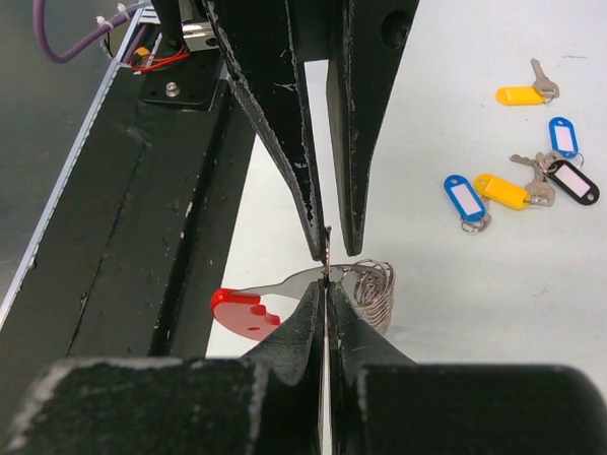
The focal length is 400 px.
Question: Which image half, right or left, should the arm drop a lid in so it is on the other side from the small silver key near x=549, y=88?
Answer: left

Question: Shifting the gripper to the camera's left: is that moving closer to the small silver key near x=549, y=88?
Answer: no

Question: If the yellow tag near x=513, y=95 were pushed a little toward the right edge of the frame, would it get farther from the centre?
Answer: yes

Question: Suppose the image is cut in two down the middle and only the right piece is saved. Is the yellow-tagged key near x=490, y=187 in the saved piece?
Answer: yes

